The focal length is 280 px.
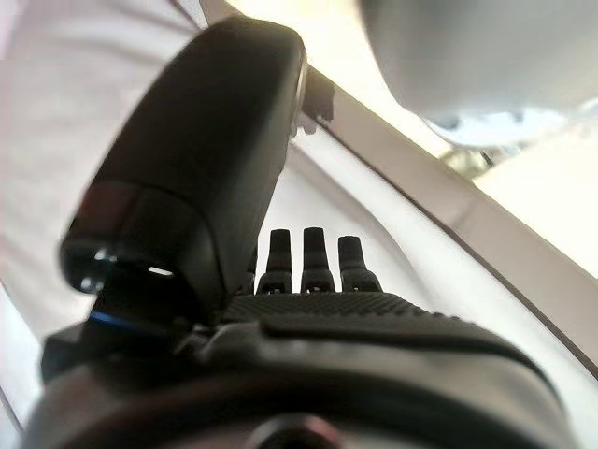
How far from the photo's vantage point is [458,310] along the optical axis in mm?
310

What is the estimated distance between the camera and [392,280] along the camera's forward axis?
0.31 metres

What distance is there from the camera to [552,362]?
29.4 cm

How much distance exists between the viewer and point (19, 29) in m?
0.45
